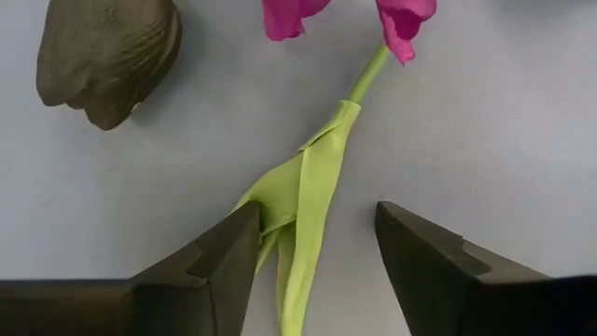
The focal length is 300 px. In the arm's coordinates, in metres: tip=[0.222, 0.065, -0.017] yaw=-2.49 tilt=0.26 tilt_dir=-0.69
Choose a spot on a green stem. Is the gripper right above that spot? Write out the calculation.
Green stem: pixel (374, 66)
Going straight down, the gripper lands at: (326, 216)
Offset right in the image ≈ 0.015 m
Offset up in the image ≈ 0.051 m
Image right, in the arm's axes = (cos(yaw), sin(yaw)) = (cos(-2.49), sin(-2.49)) = (-0.795, -0.606)
Image up, in the arm's axes = (-sin(yaw), cos(yaw)) = (0.606, -0.795)
Move = offset right * image right + offset up * image up = 0.015 * (-0.795, -0.606) + 0.051 * (0.606, -0.795) = (0.019, -0.050) m
New position = tip + move = (0.222, 0.065) + (0.019, -0.050) = (0.241, 0.015) m
Distance to move = sqrt(0.019^2 + (-0.050)^2) = 0.053 m
Lined up (within 0.02 m)? 0.053 >= 0.02, so no
